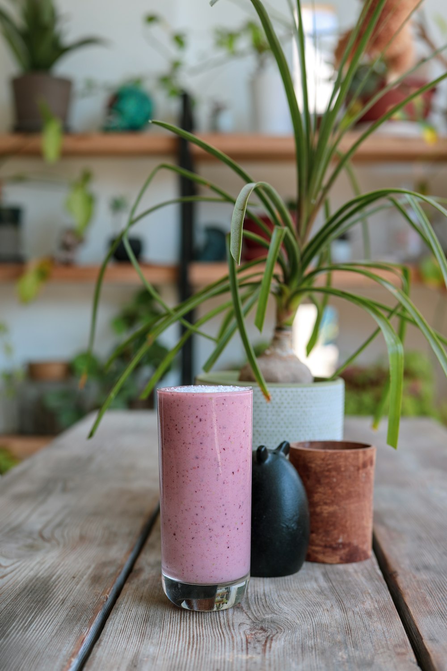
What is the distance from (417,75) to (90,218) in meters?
1.40

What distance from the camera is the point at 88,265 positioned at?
249 centimetres

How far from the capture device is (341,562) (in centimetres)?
57

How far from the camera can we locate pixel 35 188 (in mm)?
2840

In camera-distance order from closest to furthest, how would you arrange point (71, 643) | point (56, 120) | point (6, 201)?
point (71, 643) → point (56, 120) → point (6, 201)

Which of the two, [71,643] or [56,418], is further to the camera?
[56,418]

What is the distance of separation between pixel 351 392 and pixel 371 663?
1.89 m

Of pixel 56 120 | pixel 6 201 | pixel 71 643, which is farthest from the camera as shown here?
pixel 6 201

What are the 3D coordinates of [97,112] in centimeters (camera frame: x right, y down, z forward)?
(-56, -98, 279)

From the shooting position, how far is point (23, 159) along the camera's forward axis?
2820mm

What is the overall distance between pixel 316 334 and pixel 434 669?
419 millimetres

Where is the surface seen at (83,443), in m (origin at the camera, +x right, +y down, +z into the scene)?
(-0.24, 0.19, 1.09)

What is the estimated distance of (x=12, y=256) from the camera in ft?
8.51

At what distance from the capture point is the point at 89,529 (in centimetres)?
65

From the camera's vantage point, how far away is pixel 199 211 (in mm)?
2824

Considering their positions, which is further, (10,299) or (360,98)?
(10,299)

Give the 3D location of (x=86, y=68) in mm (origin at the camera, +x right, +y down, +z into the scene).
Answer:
(-601, -1175, 2773)

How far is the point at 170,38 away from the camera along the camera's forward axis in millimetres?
2689

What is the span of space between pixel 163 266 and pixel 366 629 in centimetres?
212

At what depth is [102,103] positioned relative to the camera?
9.12 ft

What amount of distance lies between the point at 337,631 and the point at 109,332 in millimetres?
2418

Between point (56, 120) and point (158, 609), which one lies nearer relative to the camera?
point (158, 609)

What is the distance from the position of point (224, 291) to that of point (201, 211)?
7.05 feet
